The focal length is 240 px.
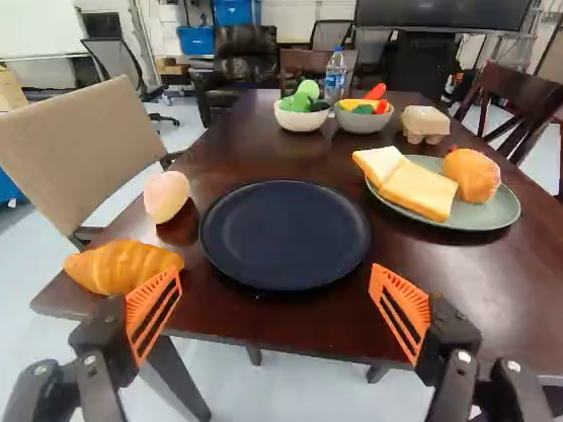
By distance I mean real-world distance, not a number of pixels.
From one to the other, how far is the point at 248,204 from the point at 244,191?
34mm

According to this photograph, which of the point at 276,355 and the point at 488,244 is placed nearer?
the point at 488,244

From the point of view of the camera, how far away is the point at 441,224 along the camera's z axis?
14.60 inches

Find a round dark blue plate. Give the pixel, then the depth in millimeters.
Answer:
(286,233), 368 millimeters

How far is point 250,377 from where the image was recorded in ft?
2.749

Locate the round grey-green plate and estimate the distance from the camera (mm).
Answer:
[493,215], 403 mm

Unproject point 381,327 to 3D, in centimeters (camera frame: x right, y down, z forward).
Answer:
(10.7, 12.5, 25.7)

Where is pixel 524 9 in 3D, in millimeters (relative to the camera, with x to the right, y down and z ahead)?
(2520, -2097, 2495)

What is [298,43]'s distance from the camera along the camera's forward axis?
3541mm

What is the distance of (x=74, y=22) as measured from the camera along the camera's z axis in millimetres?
3317

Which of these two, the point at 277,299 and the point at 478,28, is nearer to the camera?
the point at 277,299

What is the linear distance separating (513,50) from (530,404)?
4.842 m

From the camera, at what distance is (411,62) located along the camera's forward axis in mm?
2838

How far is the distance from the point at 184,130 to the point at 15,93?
328.8cm

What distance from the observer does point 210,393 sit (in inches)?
31.37

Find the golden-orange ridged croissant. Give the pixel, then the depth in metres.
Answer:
[122,265], 0.270 metres

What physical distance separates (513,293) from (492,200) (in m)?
0.209

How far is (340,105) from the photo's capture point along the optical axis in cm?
70.7

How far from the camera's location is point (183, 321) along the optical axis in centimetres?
25.9

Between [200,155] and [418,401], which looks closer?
[200,155]
